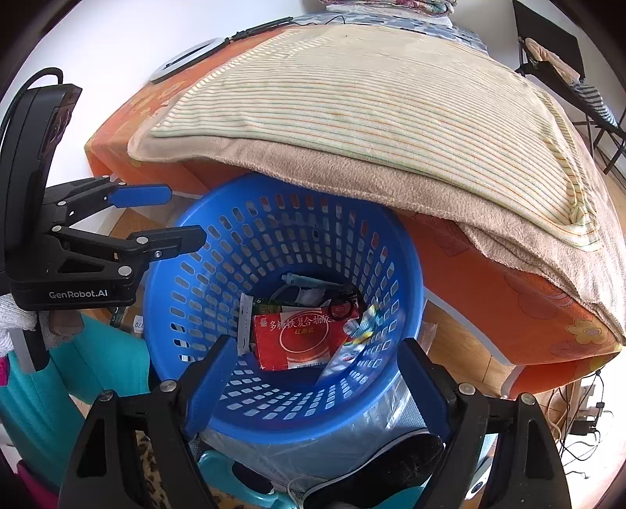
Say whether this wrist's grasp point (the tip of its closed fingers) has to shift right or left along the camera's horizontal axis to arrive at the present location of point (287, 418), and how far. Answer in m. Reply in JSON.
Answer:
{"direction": "left", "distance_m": 0.023}

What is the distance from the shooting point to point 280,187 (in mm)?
246

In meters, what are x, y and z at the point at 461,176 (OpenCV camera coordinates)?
(0.098, -0.063, 0.130)

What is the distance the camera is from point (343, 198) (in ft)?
0.74

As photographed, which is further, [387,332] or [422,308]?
[387,332]

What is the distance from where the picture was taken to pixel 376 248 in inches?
9.33

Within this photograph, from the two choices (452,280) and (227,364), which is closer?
(227,364)

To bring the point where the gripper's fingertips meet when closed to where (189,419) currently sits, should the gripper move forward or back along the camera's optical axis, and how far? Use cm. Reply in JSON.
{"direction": "back", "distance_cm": 7.0}

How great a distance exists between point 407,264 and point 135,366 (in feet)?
1.32

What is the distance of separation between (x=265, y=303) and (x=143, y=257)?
26.5 cm

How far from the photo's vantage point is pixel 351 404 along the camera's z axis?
144 millimetres

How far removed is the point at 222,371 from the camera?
93 mm

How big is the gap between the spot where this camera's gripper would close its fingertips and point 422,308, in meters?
0.08

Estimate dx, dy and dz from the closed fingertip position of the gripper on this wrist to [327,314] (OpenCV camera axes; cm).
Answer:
(1.7, 2.5, 21.4)

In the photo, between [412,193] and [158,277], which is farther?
[158,277]

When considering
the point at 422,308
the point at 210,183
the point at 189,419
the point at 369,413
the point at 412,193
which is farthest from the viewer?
the point at 369,413

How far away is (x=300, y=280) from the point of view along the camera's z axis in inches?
16.18

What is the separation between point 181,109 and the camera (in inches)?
8.66

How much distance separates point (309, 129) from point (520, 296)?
23.0 cm

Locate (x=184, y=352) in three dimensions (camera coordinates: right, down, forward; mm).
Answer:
(-132, 82, 207)

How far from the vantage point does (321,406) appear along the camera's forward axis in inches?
7.35

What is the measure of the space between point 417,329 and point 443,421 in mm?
97

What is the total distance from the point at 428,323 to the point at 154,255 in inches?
16.05

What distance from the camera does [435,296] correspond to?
0.28 m

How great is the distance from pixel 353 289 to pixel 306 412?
8.52 inches

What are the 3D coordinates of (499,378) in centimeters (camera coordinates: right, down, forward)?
(35.4, 20.5, 32.9)

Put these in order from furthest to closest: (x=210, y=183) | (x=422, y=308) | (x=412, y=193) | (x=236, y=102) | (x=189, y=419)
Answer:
(x=210, y=183) > (x=236, y=102) > (x=422, y=308) > (x=412, y=193) > (x=189, y=419)
